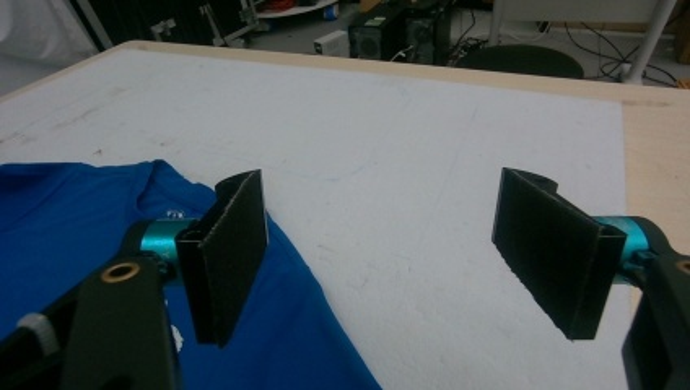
The camera's distance to the point at column 612, row 148 comes out to 11.4 inches.
A straight line from the point at column 560, row 213 to the point at column 285, row 255 would be 7.5 inches long.
Between the point at column 560, row 213 and the point at column 104, row 147, the one that lies farther from the camera is the point at column 104, row 147.
The camera is separated from the point at column 285, row 255 by 9.5 inches.
The depth of the point at column 270, row 372 is 7.3 inches.
